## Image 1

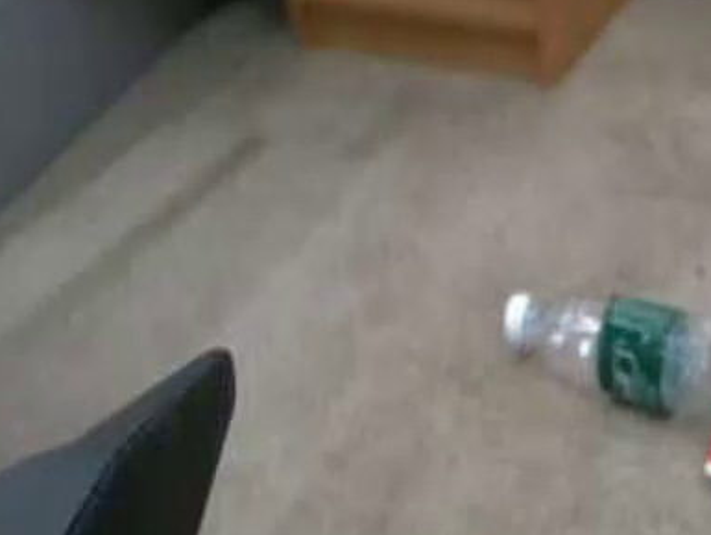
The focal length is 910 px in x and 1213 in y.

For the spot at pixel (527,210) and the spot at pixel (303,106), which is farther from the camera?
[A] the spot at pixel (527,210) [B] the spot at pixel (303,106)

[B] the spot at pixel (303,106)

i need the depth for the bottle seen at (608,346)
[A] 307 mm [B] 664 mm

[B] 664 mm

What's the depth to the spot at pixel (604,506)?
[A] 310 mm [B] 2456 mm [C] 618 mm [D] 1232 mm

[C] 618 mm

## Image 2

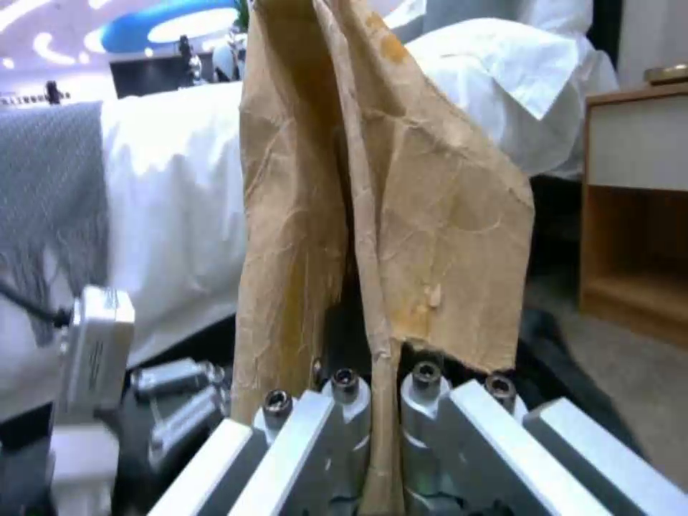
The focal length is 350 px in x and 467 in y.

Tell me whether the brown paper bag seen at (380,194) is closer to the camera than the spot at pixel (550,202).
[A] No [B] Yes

[B] Yes

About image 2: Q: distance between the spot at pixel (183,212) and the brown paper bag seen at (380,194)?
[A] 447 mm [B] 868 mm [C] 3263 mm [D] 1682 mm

[A] 447 mm

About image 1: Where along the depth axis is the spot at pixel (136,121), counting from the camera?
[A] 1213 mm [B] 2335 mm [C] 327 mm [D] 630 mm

[A] 1213 mm

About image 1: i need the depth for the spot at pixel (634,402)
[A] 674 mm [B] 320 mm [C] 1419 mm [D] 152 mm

[A] 674 mm

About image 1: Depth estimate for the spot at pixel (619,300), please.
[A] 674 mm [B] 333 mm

[A] 674 mm

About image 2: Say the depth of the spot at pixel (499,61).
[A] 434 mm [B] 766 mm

[B] 766 mm

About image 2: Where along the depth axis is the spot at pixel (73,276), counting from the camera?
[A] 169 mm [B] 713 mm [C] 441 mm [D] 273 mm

[C] 441 mm

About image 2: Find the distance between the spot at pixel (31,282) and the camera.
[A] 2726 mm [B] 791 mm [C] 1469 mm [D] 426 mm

[D] 426 mm

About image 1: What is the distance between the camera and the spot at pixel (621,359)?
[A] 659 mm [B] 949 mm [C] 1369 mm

[A] 659 mm

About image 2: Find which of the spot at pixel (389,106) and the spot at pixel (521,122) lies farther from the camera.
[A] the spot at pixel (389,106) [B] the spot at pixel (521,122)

[B] the spot at pixel (521,122)

